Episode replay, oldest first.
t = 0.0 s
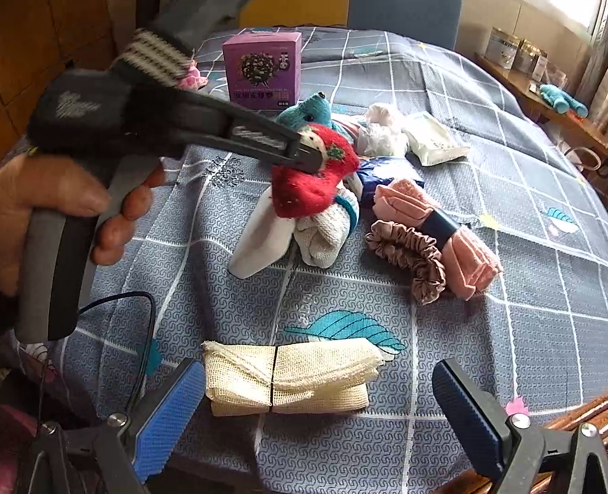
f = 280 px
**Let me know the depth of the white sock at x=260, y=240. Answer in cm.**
19.6

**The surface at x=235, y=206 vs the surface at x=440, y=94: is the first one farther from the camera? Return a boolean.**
False

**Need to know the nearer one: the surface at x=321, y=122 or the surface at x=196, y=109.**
surface at x=196, y=109

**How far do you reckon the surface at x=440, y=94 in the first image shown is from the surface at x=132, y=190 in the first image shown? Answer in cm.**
52.3

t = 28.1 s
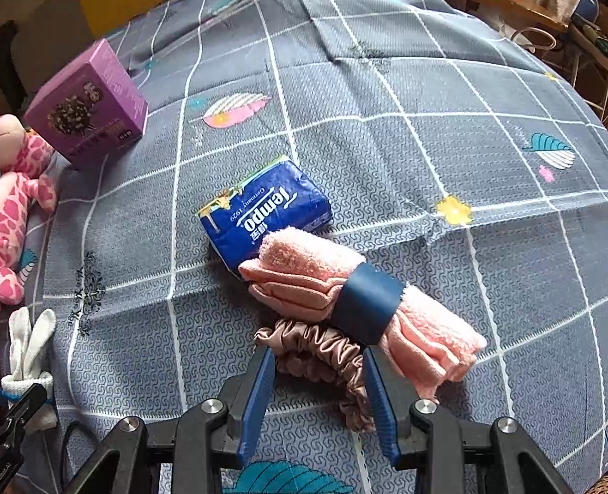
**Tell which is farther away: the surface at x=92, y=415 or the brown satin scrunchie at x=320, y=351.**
surface at x=92, y=415

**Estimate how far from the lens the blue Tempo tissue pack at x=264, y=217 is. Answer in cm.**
16.4

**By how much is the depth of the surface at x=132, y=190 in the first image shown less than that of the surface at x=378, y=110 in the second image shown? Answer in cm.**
10.8

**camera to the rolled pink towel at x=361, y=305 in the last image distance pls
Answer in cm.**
12.3

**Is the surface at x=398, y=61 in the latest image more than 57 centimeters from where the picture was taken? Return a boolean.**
False

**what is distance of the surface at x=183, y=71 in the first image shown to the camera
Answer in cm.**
8.8

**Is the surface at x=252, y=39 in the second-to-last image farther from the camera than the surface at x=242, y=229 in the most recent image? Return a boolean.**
True

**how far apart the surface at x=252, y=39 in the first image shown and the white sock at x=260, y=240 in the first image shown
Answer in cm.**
30.8

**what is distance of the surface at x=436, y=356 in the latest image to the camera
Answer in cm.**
10.7

